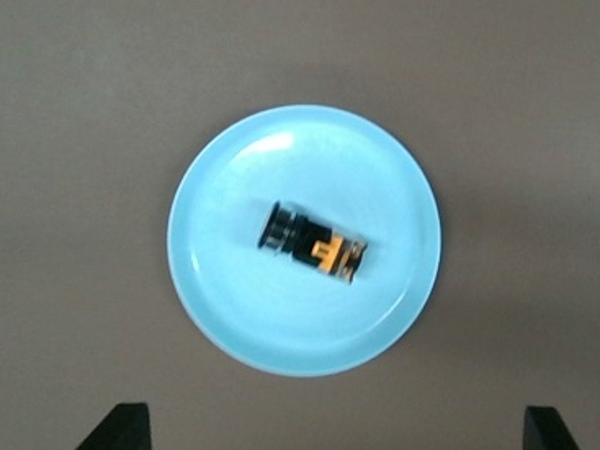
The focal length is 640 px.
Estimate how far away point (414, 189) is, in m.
0.439
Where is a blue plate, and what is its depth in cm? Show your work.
Location: (285, 318)
Edge pixels: (167, 241), (440, 241)
Size in pixels = 440 − 167 = 273 px
Physical size ≈ 18.7 cm
Depth = focal length × physical size / size in pixels = 640 × 18.7 / 273 = 43.8 cm
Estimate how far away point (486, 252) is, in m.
0.459
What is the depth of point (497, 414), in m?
0.469
